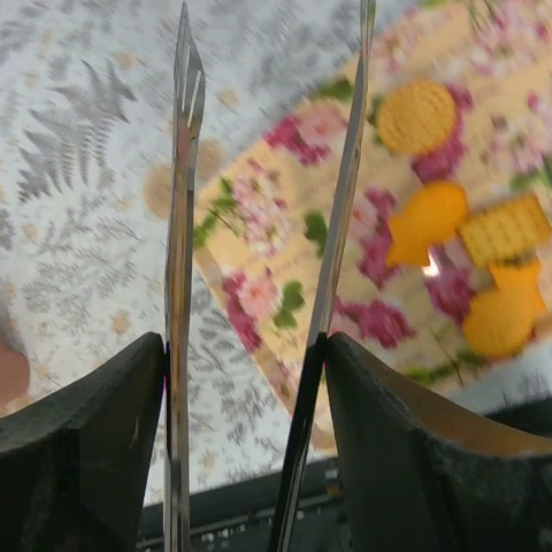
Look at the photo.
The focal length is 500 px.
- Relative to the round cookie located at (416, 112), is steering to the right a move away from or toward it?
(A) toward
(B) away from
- A
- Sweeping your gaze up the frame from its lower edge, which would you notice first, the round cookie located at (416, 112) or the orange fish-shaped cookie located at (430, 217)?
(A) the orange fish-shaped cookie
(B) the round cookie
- A
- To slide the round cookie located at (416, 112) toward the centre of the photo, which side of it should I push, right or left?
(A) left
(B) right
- B
